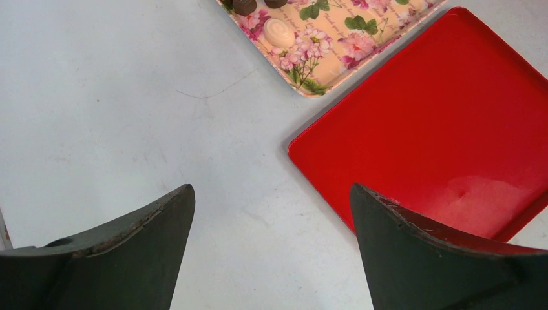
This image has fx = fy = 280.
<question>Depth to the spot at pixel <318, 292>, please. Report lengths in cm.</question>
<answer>26.6 centimetres</answer>
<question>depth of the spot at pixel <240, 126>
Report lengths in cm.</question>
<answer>29.8 centimetres</answer>
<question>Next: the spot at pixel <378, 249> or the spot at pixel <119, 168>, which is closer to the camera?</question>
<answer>the spot at pixel <378, 249></answer>
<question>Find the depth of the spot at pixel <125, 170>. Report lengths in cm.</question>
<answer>29.9 centimetres</answer>
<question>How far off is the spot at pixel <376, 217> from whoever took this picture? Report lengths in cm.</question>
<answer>11.0 centimetres</answer>
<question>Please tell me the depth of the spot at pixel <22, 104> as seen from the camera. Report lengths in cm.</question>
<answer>32.1 centimetres</answer>
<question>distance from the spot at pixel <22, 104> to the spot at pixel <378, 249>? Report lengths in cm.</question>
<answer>41.0 centimetres</answer>
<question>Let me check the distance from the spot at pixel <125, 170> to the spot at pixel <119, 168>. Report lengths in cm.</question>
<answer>0.8 centimetres</answer>
